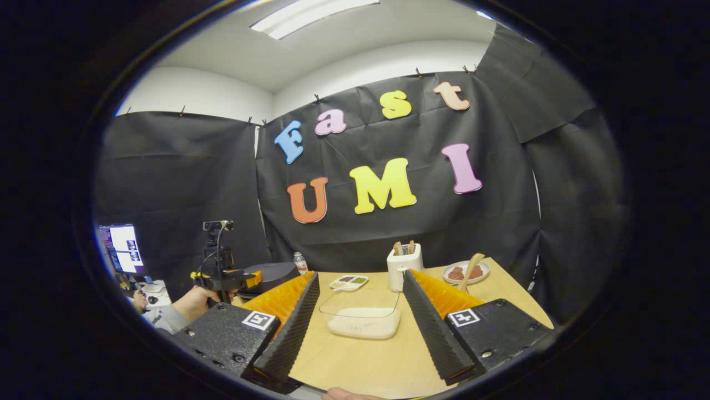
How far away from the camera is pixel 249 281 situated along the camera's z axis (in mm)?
340

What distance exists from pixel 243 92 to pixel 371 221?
240.7cm

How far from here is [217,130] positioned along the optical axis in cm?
97.8

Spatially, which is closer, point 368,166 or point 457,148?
point 457,148

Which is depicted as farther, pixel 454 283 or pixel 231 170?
pixel 231 170

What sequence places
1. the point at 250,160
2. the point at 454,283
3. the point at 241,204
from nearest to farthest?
the point at 454,283
the point at 241,204
the point at 250,160

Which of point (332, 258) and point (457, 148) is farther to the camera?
point (332, 258)

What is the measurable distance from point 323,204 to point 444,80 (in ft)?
4.221

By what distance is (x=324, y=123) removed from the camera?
112.7 centimetres

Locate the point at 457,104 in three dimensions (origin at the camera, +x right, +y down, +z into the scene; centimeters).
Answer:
(64.0, -68.8, 80.4)

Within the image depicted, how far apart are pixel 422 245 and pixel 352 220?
426 millimetres

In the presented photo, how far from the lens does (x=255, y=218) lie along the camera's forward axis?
3.788 feet

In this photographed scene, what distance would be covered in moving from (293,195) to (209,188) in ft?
2.050

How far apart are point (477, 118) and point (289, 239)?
1.496 m

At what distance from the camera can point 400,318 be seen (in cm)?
41.8

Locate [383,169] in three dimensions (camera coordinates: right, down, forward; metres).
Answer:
(0.168, -0.220, 0.992)

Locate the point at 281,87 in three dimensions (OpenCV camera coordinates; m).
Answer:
(-1.060, -1.917, 1.930)

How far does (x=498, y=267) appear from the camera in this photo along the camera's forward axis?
53.2 cm

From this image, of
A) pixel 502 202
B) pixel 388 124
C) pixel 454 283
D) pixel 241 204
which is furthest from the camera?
pixel 241 204

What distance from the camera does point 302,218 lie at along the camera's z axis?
1130mm

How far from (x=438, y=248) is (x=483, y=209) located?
0.343m

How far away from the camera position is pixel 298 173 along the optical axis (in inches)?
46.25

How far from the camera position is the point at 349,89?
106.8 cm
